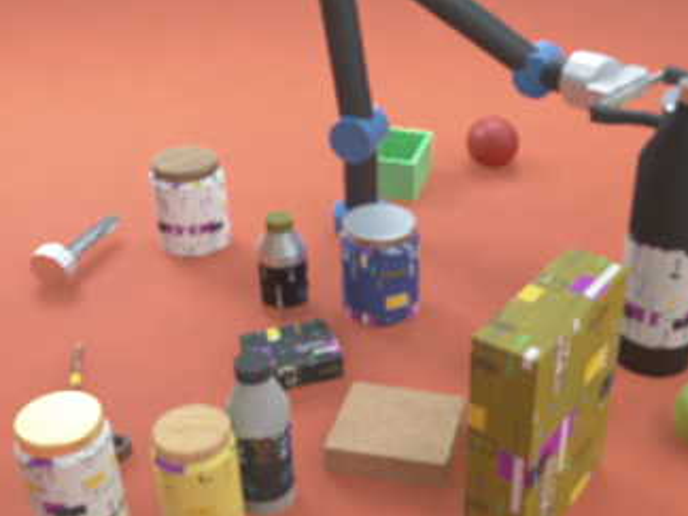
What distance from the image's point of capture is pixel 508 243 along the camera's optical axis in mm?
1224

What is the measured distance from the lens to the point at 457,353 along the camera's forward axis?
1023mm

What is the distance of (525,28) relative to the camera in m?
2.001

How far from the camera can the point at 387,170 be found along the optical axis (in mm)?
1319

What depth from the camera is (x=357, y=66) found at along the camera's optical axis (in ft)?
3.733

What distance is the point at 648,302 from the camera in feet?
3.047

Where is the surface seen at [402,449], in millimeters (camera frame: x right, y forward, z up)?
(53, 854, -170)

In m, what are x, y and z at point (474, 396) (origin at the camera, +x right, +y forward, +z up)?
(0.097, 0.704, -0.102)

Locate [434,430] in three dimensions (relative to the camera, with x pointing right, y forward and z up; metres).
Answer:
(0.083, 0.873, -0.158)

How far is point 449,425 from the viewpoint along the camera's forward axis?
2.878 feet

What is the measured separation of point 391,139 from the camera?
141.1 centimetres

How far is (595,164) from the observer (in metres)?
1.422
